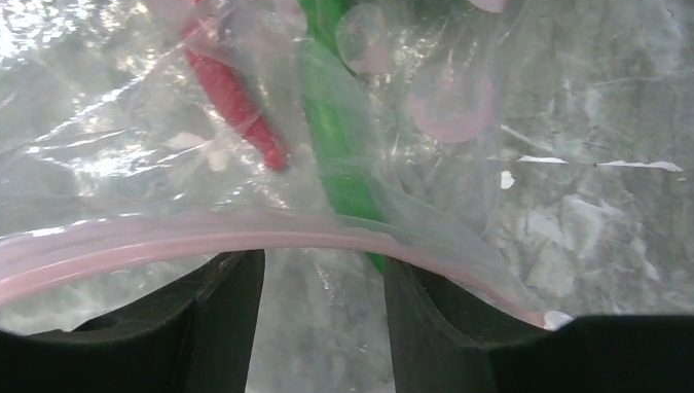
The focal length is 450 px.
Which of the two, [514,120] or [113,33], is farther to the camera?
[113,33]

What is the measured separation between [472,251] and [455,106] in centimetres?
6.0

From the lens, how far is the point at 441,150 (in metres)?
0.184

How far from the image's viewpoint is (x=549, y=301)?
0.606ft

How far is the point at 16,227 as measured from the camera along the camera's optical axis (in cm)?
21.7

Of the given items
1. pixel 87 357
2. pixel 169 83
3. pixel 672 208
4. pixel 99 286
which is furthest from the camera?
pixel 99 286

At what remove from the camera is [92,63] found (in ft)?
0.684

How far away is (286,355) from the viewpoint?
20.9cm

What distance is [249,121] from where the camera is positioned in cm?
19.5

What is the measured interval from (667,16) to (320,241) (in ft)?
0.502

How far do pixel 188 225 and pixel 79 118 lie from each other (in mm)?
82

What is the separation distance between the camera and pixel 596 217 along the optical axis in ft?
0.580

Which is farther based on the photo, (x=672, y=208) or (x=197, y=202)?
(x=197, y=202)

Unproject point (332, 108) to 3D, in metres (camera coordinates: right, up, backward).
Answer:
(-0.006, 0.037, -0.186)

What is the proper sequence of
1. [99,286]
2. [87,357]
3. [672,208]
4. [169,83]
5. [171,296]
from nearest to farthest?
[87,357] → [171,296] → [672,208] → [169,83] → [99,286]

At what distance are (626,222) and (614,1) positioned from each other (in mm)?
84

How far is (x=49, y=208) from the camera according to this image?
21.6 centimetres

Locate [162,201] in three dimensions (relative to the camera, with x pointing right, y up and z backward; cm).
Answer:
(-8.7, -0.2, -20.8)

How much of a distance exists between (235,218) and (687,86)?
0.603 ft

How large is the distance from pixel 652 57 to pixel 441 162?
8.6 centimetres

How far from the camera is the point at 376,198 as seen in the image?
185 millimetres

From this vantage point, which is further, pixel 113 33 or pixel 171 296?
pixel 113 33

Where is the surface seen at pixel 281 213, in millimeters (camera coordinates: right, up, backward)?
(-29, -7, -196)
